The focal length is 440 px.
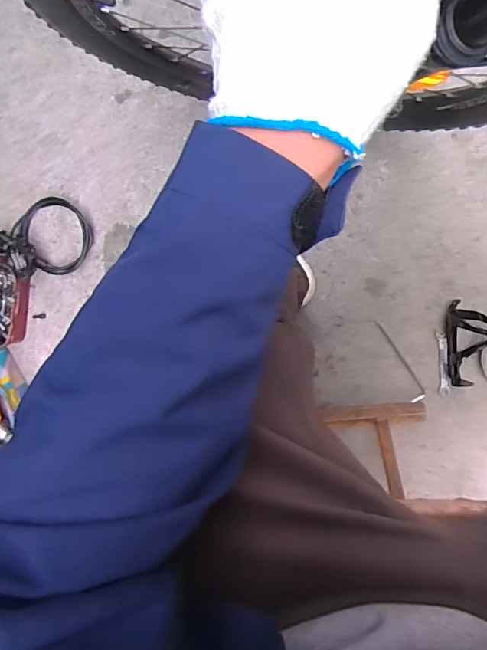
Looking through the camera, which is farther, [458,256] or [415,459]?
[415,459]

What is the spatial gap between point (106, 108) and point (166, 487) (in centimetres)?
71.1

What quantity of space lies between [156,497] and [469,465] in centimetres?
76.2

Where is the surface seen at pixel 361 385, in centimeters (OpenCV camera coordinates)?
(21.2, 10.5, 79.7)

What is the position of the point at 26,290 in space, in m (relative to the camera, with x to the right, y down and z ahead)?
(-0.398, -0.067, 0.840)

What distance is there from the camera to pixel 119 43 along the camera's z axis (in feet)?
1.658

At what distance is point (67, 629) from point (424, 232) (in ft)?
2.321

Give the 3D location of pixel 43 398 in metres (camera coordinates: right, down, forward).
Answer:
(-0.090, 0.032, 0.211)

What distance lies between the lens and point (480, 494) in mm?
814

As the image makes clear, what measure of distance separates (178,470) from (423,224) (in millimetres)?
655

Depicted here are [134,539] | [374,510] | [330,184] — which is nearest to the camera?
[330,184]

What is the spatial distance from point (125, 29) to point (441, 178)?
0.517m

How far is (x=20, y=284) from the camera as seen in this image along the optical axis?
2.717 feet

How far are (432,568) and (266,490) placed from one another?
0.576 ft

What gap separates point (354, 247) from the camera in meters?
0.729

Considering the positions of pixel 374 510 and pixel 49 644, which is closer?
pixel 49 644

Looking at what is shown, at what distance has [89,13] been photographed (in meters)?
0.436

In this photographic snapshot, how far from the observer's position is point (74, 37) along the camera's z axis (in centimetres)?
46.9

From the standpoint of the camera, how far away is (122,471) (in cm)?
19.7

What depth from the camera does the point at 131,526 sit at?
0.690 ft

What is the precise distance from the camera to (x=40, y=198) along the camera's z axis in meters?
0.803

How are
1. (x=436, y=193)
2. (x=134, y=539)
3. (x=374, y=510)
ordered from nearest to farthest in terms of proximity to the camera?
(x=134, y=539)
(x=374, y=510)
(x=436, y=193)

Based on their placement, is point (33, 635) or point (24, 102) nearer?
point (33, 635)
